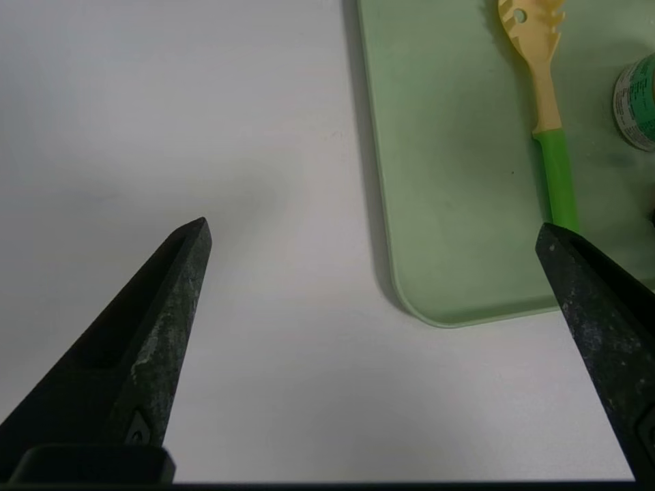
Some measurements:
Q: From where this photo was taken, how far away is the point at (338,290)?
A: 250mm
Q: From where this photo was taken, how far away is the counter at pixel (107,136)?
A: 234mm
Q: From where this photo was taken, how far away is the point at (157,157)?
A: 237mm
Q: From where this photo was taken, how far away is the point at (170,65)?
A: 240mm
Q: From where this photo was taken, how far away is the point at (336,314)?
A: 249mm
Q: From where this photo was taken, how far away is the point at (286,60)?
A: 250mm
